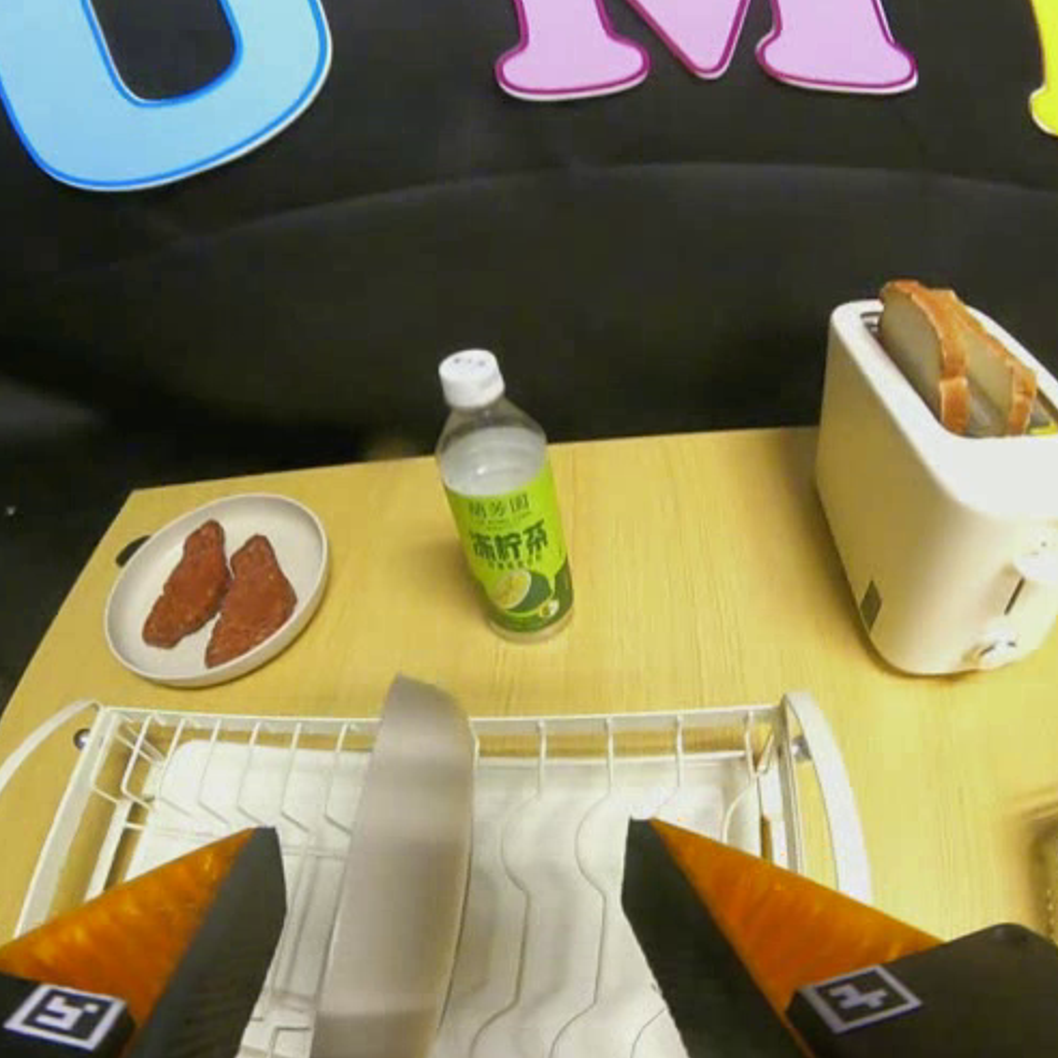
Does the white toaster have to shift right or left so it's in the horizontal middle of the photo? Left
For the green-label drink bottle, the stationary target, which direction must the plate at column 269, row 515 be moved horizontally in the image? Right
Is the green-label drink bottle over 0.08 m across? No
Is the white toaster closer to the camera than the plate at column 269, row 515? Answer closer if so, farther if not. Closer
